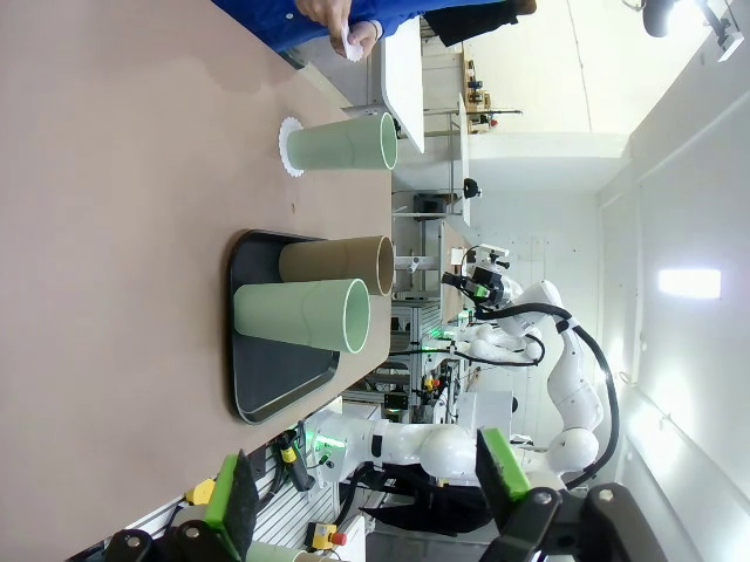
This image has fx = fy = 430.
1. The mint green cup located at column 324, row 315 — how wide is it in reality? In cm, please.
6.8 cm
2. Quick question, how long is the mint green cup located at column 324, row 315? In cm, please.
16.2 cm
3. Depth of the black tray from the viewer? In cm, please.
60.6 cm
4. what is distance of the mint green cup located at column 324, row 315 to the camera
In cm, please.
43.6 cm
